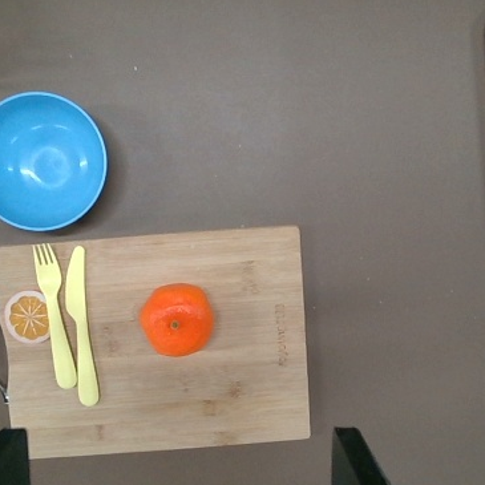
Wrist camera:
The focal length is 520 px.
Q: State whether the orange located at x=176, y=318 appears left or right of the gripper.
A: Left for the orange located at x=176, y=318.
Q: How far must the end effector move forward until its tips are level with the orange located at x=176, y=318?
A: 32.8 centimeters forward.
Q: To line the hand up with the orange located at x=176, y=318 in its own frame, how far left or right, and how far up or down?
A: It's 2.7 centimeters left and 3.7 centimeters down.
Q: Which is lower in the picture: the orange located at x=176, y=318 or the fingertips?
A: In the picture, the fingertips appear lower than the orange located at x=176, y=318.
